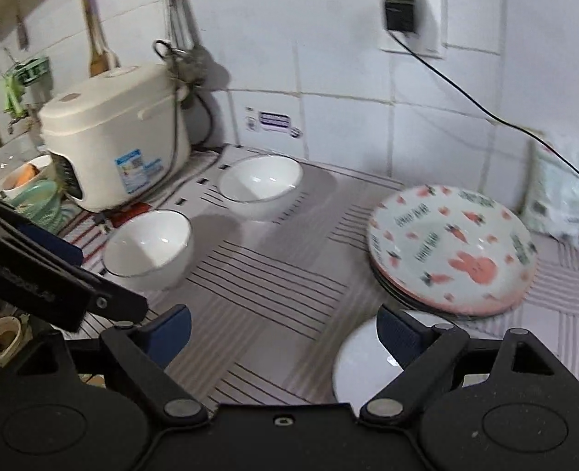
more distant of the point at (188, 245) / the point at (73, 69):
the point at (73, 69)
far object the point at (540, 159) vs the point at (250, 172):
the point at (250, 172)
farther item, the point at (211, 0) vs the point at (482, 36):
the point at (211, 0)
